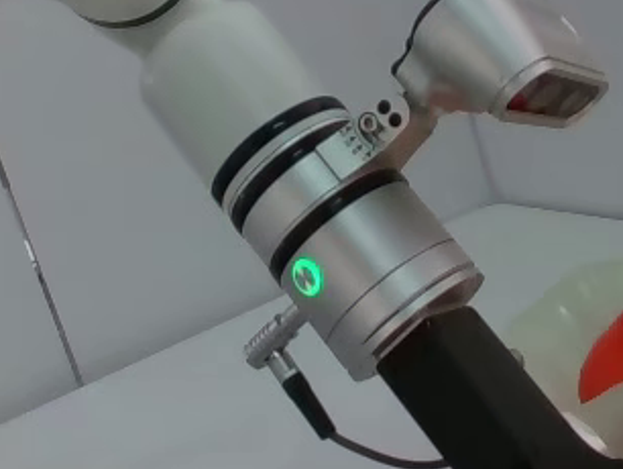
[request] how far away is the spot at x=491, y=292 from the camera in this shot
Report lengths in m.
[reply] 0.903 m
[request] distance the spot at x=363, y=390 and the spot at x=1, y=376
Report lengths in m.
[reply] 0.341 m
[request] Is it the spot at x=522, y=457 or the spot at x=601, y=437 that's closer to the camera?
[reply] the spot at x=522, y=457
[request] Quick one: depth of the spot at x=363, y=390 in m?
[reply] 0.800 m
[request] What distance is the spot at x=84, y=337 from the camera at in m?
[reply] 1.022 m
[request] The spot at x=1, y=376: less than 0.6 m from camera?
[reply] no
